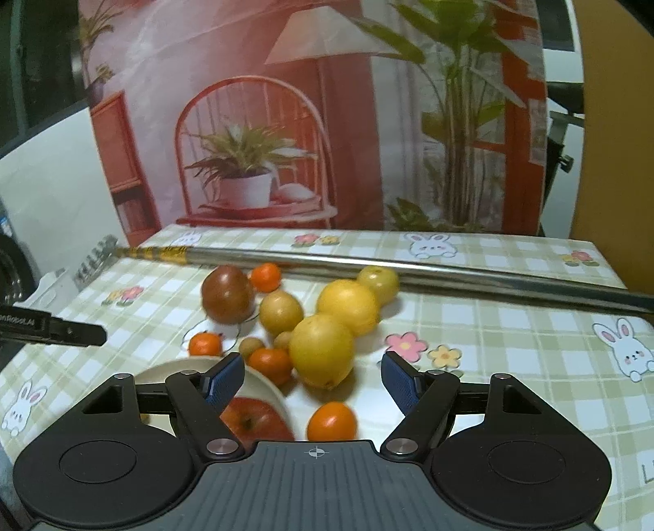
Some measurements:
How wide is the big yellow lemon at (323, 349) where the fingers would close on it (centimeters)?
6 centimeters

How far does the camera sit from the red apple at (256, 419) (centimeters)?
18 centimeters

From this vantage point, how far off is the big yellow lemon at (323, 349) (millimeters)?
231 millimeters

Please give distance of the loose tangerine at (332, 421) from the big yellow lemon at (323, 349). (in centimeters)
6 centimeters

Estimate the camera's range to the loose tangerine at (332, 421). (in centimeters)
19 centimeters

